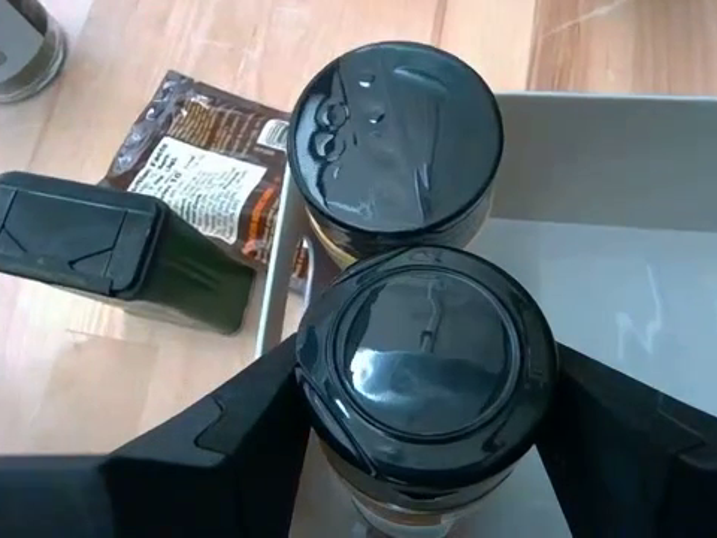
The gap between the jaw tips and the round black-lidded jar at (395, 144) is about 5 centimetres.
